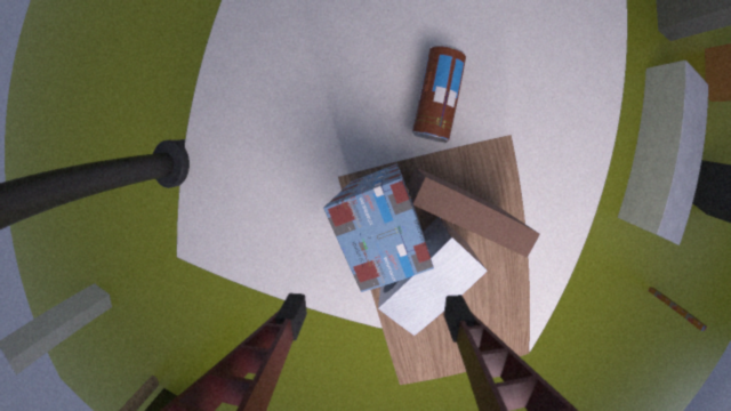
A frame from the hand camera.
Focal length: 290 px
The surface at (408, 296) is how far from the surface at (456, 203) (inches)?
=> 5.4
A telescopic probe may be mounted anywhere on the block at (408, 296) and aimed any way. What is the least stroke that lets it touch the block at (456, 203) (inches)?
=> 0.8
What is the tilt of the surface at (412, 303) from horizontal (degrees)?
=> 0
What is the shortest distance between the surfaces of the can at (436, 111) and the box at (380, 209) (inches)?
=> 1.9
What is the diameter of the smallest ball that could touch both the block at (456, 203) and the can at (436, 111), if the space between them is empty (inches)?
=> 1.7
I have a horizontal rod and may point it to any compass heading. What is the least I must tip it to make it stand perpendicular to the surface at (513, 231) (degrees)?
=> 90
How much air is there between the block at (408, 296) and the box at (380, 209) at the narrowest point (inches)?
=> 0.7
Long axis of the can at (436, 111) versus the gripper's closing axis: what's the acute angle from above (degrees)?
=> 78
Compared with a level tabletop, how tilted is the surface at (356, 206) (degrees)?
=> 0
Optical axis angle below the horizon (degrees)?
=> 77
